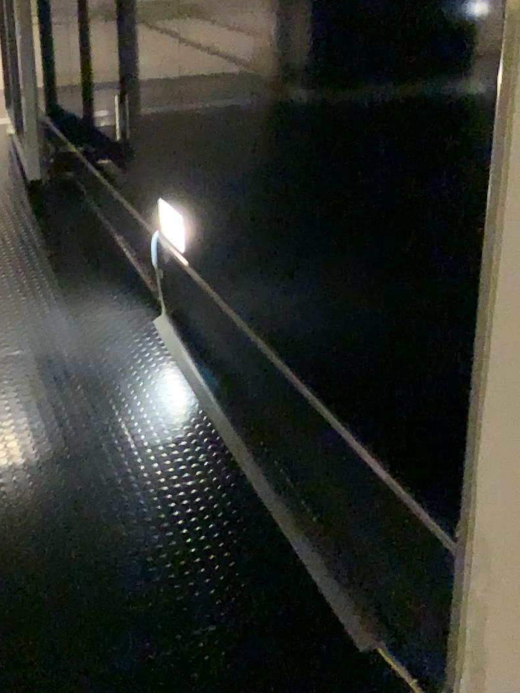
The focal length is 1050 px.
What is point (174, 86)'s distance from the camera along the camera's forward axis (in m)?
4.27

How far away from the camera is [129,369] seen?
3.08 metres

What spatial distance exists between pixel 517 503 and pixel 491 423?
0.13 meters

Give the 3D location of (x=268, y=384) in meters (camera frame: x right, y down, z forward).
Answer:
(0.02, 0.10, 2.70)

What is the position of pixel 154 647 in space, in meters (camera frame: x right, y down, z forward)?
(-0.21, 0.59, 2.09)

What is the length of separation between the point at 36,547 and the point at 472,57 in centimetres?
141

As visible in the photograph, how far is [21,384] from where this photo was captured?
2.98 m

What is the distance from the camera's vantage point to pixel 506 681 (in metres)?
1.83

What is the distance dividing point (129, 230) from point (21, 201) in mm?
913

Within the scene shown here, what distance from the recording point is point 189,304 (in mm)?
3283

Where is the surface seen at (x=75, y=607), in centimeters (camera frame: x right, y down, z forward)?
(-38, 54, 217)

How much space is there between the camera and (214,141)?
2.70m

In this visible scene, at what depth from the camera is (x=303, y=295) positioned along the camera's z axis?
2354mm

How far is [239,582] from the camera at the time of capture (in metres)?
2.26

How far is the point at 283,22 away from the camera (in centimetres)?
230
